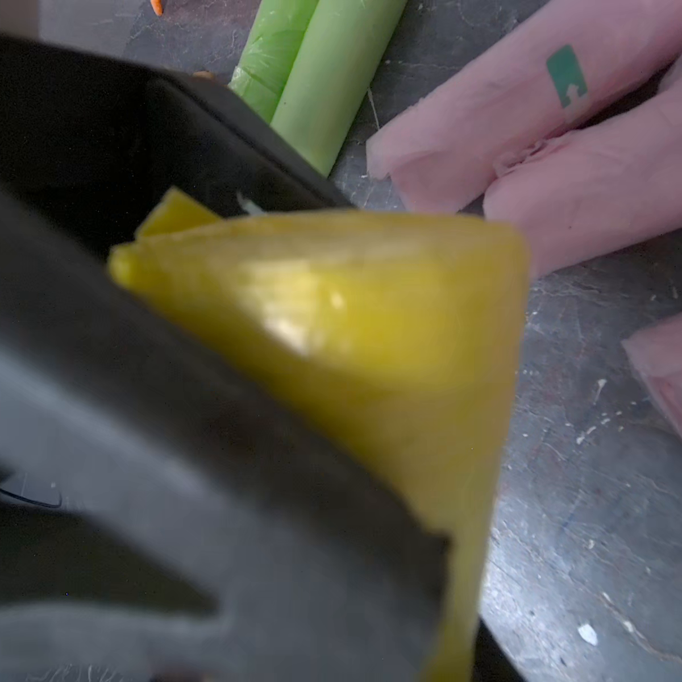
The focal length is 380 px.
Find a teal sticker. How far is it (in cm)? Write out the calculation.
Pixel: (564, 67)
Edge pixels: (557, 50), (582, 113)
Span in pixels = sqrt((582 - 557)**2 + (113 - 50)**2) = 68 px
Physical span ~ 2.6 cm
Distance from the camera = focal length * physical span / span in pixels = 380 * 2.6 / 68 = 14.5 cm
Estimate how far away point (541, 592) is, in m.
0.181
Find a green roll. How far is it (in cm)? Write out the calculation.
Pixel: (351, 26)
Edge pixels: (296, 56), (367, 88)
Span in pixels = sqrt((367 - 296)**2 + (88 - 56)**2) = 78 px
Physical span ~ 4.7 cm
Distance from the camera = focal length * physical span / span in pixels = 380 * 4.7 / 78 = 22.9 cm
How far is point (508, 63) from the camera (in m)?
0.168
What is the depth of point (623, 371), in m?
0.172
